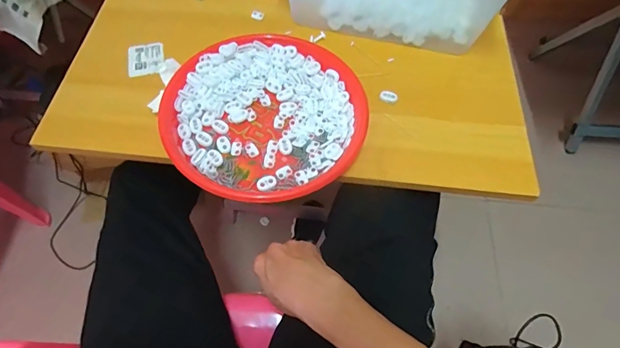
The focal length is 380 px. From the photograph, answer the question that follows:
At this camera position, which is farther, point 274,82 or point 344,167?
point 274,82

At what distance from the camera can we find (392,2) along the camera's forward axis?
551mm

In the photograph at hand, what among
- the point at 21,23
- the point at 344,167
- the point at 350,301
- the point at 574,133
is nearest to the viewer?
the point at 350,301

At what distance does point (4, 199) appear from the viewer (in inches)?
30.47

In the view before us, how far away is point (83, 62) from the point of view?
49.1 centimetres

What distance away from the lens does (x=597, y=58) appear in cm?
93.5

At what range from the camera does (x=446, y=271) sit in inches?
33.95

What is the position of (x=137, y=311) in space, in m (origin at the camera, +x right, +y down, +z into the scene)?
(-0.226, 0.181, 0.479)

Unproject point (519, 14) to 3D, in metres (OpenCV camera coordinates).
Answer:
(0.641, -0.493, 1.239)

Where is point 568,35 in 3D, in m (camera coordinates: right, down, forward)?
(0.648, -0.350, 1.022)

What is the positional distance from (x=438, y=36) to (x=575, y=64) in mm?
675

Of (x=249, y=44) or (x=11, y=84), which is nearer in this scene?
(x=249, y=44)

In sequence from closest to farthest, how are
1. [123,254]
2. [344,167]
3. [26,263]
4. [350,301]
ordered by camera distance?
[350,301] < [344,167] < [123,254] < [26,263]

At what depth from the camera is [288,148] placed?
44.1 cm

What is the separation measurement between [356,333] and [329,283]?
0.155ft

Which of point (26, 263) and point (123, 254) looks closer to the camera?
point (123, 254)

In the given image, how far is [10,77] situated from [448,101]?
1122 mm

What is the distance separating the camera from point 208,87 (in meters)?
0.457

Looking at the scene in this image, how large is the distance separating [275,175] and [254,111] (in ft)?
0.302

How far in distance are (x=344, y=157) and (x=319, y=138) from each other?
47 millimetres

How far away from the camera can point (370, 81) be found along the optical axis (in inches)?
19.51

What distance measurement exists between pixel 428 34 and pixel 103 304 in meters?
0.560

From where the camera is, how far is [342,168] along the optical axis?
414 millimetres
